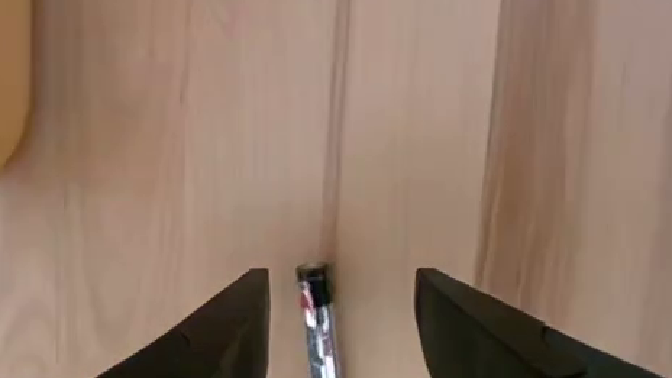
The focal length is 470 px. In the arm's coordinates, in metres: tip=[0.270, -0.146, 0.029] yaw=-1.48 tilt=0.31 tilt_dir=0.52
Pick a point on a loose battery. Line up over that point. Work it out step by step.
Loose battery: at (319, 336)
Where the gripper would land: (348, 265)
Offset right in the image ≈ -0.009 m
Offset up in the image ≈ -0.022 m
Image right, in the arm's axes = (cos(yaw), sin(yaw)) = (cos(-1.48), sin(-1.48)) = (0.091, -0.996)
Image up, in the arm's axes = (-sin(yaw), cos(yaw)) = (0.996, 0.091)
Move = offset right * image right + offset up * image up = -0.009 * (0.091, -0.996) + (-0.022) * (0.996, 0.091) = (-0.023, 0.007) m
Goal = tip + move = (0.270, -0.146) + (-0.023, 0.007) = (0.247, -0.139) m
Length of the move = sqrt((-0.023)^2 + 0.007^2) = 0.024 m
Lined up before the move (within 0.02 m)? 0.024 >= 0.02, so no
